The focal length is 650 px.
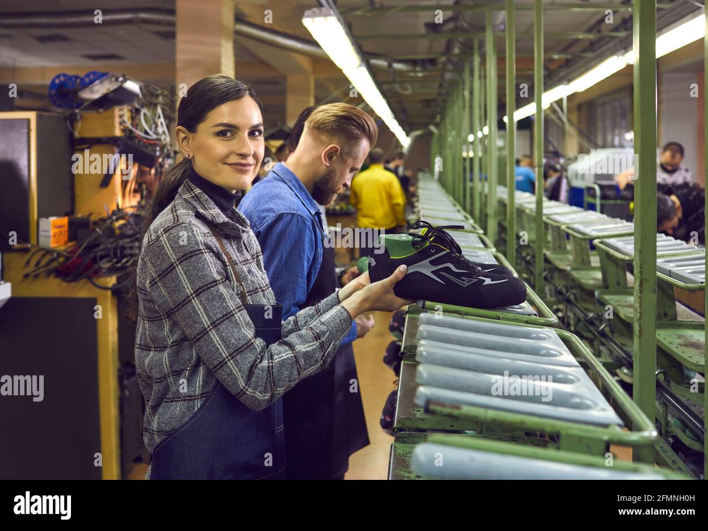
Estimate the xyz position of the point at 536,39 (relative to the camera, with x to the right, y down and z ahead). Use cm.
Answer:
(96, -119, 341)

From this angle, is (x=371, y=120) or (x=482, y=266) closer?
(x=482, y=266)

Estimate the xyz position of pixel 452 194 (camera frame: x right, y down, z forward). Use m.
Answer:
(2.13, -1.54, 14.07)

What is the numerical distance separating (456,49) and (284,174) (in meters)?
6.64

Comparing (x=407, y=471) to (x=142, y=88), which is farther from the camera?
(x=142, y=88)

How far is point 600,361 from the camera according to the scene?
2.58m

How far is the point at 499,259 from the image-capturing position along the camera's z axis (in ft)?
8.85

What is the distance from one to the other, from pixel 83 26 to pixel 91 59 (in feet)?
16.7

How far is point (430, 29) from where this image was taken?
8351 millimetres

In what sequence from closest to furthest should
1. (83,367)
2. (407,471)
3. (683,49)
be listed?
1. (407,471)
2. (83,367)
3. (683,49)

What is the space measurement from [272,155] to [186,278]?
8.38 m

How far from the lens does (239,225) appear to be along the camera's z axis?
5.24ft

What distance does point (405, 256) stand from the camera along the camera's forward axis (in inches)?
61.3

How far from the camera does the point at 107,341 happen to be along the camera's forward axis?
312 cm

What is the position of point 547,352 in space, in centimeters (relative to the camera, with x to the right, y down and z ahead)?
(37, 17, 125)

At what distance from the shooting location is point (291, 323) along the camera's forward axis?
67.9 inches

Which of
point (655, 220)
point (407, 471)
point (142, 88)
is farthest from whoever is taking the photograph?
point (142, 88)

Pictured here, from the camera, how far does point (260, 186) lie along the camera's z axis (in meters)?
2.17

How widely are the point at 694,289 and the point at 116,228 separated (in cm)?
304

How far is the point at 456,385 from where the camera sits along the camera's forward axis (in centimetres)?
103

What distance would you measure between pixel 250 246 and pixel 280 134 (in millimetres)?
8549

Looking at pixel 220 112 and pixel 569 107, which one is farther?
pixel 569 107
